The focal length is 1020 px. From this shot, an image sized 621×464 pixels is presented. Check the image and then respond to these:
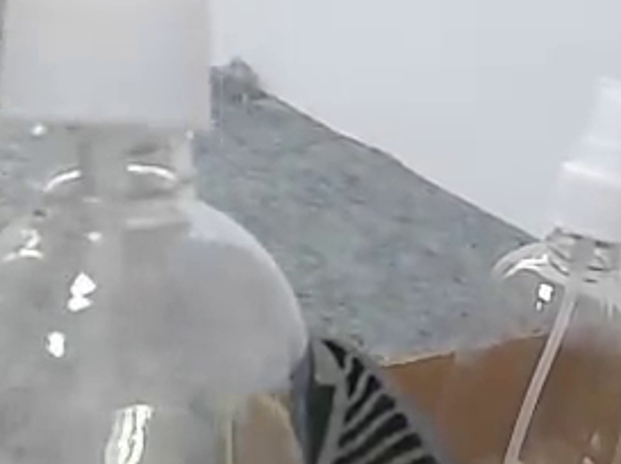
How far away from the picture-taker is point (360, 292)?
51.7 centimetres

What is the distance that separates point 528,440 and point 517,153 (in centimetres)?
23.9

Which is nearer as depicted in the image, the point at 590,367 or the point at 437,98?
the point at 590,367

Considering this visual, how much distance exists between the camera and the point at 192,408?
0.113m

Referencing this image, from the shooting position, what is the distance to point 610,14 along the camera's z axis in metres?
0.521

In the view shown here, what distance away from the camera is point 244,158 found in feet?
2.000

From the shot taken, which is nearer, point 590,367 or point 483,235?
point 590,367

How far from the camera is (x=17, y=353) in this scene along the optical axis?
0.109 m

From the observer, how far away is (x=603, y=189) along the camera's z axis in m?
0.305

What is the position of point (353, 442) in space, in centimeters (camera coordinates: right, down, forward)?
(0.4, 2.1, 10.6)

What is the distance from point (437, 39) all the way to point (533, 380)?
27.7cm

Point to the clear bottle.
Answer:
(105, 301)

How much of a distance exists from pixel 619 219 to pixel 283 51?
1.219ft

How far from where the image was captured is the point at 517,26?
0.553 metres

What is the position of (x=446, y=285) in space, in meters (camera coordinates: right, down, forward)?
(0.068, 0.026, 0.537)

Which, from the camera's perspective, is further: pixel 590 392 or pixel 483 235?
pixel 483 235

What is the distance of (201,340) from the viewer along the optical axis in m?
0.113
